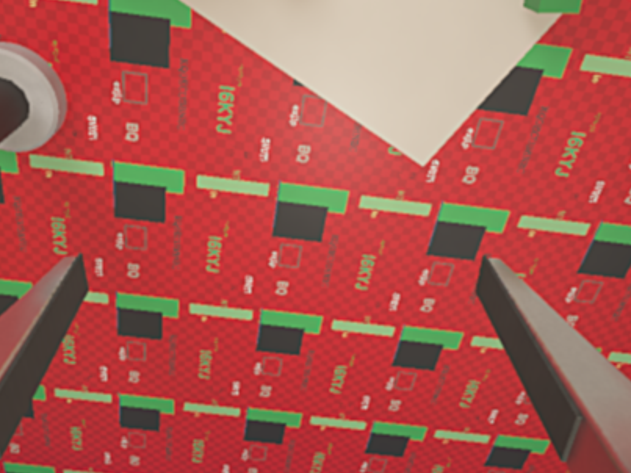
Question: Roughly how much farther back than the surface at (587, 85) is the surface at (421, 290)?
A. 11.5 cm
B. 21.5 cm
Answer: A. 11.5 cm

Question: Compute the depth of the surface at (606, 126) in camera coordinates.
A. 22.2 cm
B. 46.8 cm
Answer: B. 46.8 cm

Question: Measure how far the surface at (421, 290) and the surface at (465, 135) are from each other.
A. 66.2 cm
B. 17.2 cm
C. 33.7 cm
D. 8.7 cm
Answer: B. 17.2 cm

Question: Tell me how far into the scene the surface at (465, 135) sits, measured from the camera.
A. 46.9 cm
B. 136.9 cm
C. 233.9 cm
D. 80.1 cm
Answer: A. 46.9 cm

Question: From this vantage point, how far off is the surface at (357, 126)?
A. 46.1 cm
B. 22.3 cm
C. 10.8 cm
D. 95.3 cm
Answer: A. 46.1 cm

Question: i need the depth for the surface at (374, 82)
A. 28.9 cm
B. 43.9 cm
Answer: B. 43.9 cm

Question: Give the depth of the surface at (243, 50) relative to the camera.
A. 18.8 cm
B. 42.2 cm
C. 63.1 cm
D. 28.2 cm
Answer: B. 42.2 cm

